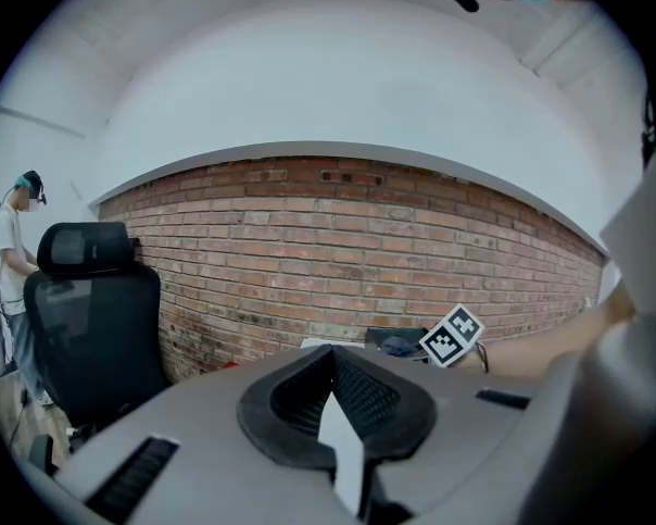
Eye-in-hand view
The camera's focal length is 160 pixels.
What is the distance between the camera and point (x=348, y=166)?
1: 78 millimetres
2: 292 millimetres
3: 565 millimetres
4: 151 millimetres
3

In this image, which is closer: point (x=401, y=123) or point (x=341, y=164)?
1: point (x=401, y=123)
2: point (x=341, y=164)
1

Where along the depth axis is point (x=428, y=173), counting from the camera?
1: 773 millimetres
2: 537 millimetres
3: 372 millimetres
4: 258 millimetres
2

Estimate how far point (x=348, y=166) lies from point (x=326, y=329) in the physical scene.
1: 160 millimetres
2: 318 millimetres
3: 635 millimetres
3

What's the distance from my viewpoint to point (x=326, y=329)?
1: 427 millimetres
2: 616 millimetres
2

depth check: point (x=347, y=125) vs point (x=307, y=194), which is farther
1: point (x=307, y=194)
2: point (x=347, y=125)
1

